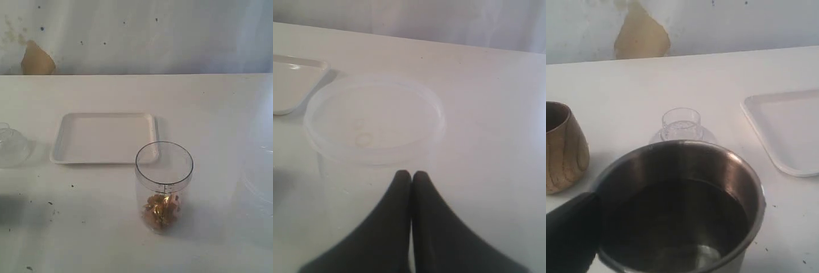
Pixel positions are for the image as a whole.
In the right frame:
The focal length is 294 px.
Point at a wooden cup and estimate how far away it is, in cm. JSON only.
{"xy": [551, 147], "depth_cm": 27.4}
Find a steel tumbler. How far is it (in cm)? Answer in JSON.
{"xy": [680, 216], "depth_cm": 19.4}
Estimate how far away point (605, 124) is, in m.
0.408
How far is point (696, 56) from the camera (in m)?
0.637
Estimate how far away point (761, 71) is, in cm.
57.5
